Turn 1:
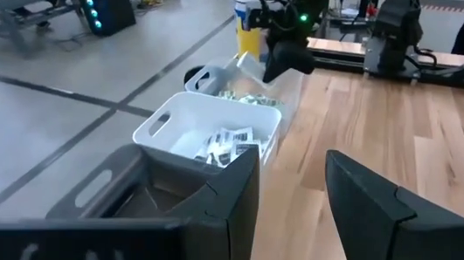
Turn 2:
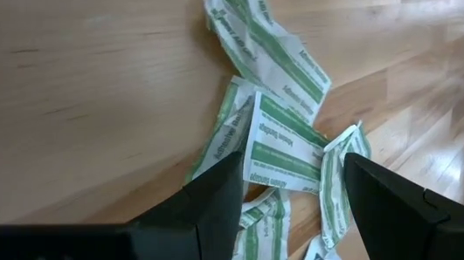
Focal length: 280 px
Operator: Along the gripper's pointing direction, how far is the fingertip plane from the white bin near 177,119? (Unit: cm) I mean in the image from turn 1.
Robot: ~36.8 cm
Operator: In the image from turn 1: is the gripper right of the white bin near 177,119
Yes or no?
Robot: yes
